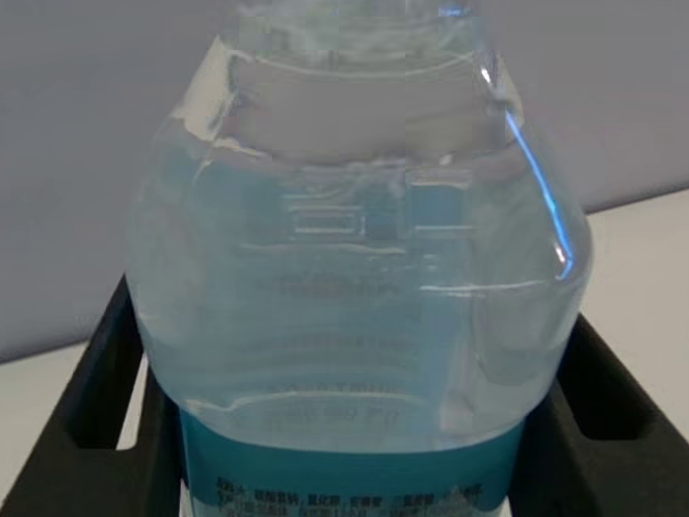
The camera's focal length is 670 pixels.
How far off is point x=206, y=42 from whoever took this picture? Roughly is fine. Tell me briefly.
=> Approximately 20 cm.
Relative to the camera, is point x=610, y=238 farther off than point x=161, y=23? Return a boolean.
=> true
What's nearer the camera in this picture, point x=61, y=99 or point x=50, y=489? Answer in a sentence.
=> It's point x=50, y=489.
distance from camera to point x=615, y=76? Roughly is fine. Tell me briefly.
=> 29 cm, roughly.
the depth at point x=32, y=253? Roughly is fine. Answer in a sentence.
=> The camera is 22 cm from point x=32, y=253.
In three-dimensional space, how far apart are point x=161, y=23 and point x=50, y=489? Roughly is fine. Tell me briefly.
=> Straight line: 15 cm.
